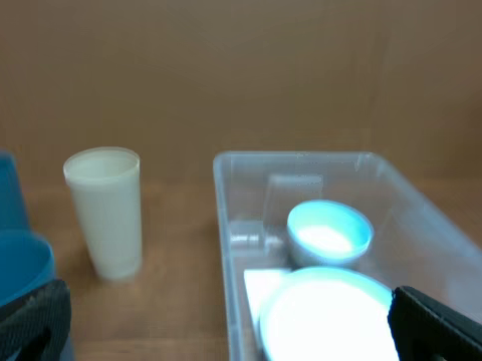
Along the approach axis only, how far from the fingertips to the container at (422, 256)? Tell me briefly. The container at (422, 256): 27.2cm.
how far is the container at (422, 256) off the gripper centerline, left or right? Tell me briefly. Best guess: 25.2cm to the right.
